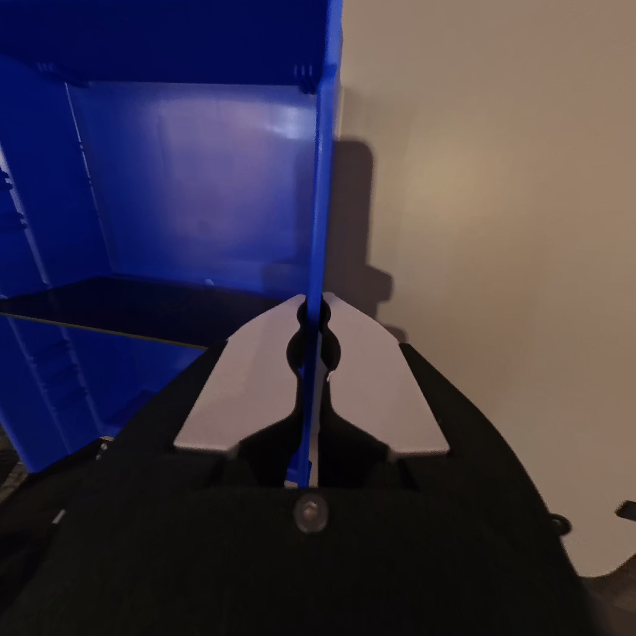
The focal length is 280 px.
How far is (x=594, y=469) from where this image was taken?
0.234 metres

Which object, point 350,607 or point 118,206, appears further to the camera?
point 118,206

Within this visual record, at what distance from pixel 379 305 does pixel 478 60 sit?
0.471 feet

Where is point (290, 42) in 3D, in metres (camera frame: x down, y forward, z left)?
(-0.118, 0.120, 0.012)

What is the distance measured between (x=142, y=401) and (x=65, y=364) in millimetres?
81

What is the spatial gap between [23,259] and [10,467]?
50.5 cm

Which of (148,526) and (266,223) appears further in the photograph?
(266,223)

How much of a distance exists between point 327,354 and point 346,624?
0.240 ft

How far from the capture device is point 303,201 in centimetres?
18.6

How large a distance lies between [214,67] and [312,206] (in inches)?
3.40

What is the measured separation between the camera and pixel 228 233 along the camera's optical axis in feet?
0.671

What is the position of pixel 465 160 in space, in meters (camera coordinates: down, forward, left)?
(-0.091, 0.164, -0.085)

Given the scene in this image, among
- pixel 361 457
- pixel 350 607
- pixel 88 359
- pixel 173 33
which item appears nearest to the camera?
pixel 350 607

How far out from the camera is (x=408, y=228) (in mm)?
186

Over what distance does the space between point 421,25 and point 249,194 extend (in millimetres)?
127

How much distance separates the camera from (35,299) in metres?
0.180

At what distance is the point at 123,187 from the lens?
0.667 ft

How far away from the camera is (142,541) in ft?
0.148

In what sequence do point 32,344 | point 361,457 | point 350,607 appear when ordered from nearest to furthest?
point 350,607
point 361,457
point 32,344

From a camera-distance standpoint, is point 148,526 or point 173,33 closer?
point 148,526

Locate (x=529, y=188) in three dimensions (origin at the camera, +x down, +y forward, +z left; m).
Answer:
(-0.075, 0.164, -0.121)

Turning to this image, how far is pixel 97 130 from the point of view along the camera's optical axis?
0.190 meters

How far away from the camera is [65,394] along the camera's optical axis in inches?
8.58
